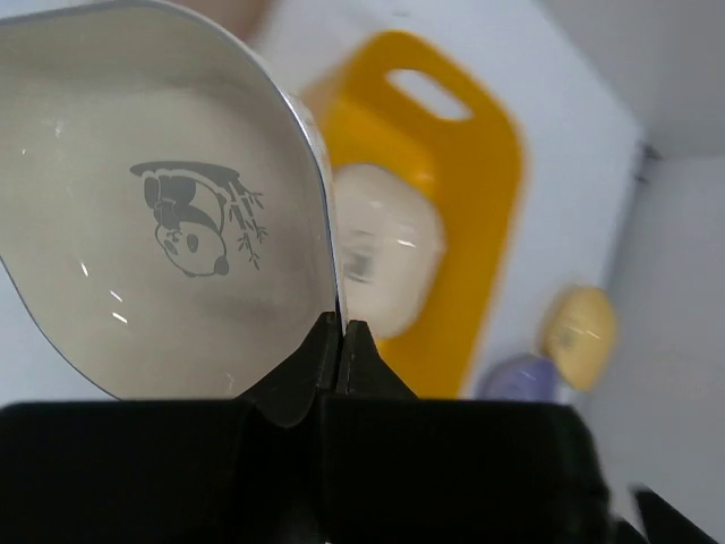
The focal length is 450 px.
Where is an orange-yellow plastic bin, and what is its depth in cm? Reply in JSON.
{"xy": [465, 163], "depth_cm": 45.6}
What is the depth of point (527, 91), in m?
0.55
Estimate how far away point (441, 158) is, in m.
0.47
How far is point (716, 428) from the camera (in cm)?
64.0
